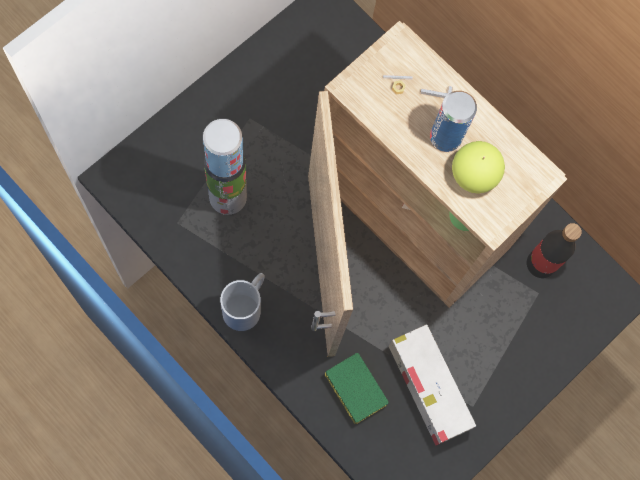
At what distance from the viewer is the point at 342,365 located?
2.100m

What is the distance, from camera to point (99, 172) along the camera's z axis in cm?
221.0

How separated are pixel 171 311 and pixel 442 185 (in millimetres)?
1482

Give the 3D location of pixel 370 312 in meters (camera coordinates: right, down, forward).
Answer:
(0.098, 0.140, 2.162)

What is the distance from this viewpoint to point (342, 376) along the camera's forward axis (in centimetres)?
209.5

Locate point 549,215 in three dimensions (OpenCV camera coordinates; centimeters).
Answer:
(46.0, -4.9, 223.5)

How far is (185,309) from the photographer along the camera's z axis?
3107 mm

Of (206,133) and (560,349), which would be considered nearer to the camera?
(206,133)

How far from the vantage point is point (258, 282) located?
2.125 meters

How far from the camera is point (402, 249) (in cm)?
218.5

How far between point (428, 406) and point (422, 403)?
1.2cm

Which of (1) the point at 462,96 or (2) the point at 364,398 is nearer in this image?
(1) the point at 462,96

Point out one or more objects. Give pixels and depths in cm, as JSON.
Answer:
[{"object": "mug", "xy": [242, 303], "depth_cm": 215.0}, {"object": "box", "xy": [431, 385], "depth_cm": 206.1}]

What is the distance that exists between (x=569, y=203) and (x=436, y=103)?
1030 millimetres

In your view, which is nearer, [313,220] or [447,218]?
[447,218]

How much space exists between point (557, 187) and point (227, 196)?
0.620m

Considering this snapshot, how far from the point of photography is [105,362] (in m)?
3.056

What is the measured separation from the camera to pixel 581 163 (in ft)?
8.381
